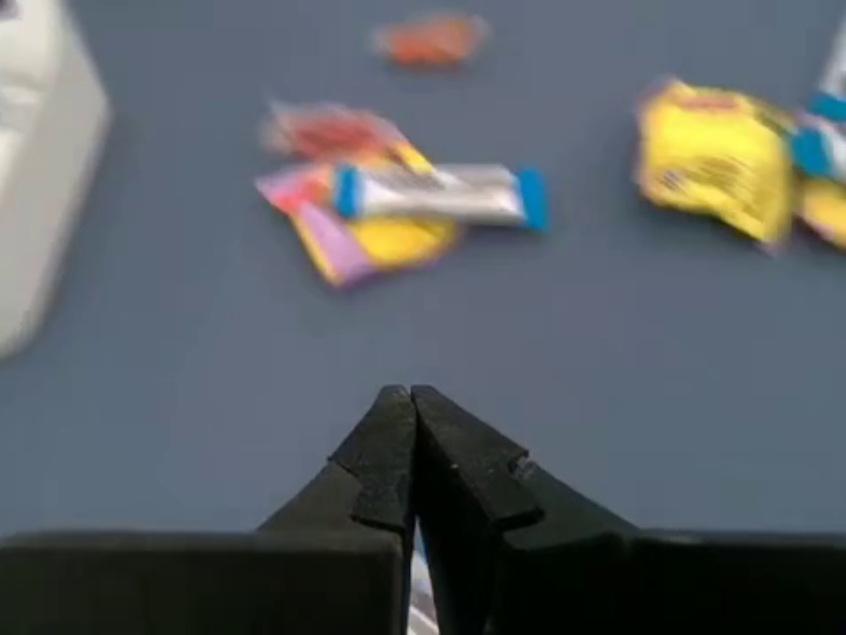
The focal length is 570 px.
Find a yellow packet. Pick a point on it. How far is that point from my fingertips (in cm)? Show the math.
Where the fingertips would meet: at (411, 423), depth ≈ 11.0 cm
Yellow packet: at (716, 164), depth ≈ 23.9 cm
Forward = object depth - fingertip depth = 23.9 - 11.0 = 12.9 cm
Right of the fingertips ≈ 14.1 cm
Down from the fingertips ≈ -8.6 cm
Distance = sqrt(forward^2 + right^2 + down^2) = sqrt(12.9^2 + 14.1^2 + (-8.6)^2) = 21.0 cm
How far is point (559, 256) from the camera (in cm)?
25.1
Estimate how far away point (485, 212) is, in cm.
24.6
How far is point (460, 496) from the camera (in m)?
0.07
